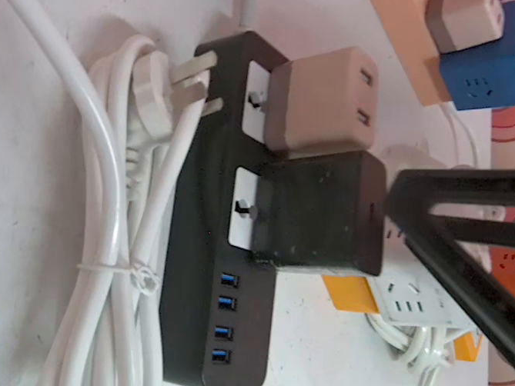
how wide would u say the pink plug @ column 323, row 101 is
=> Close to 5.0 cm.
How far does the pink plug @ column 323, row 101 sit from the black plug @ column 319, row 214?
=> ~4.9 cm
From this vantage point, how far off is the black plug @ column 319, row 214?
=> Depth: 22.4 cm.
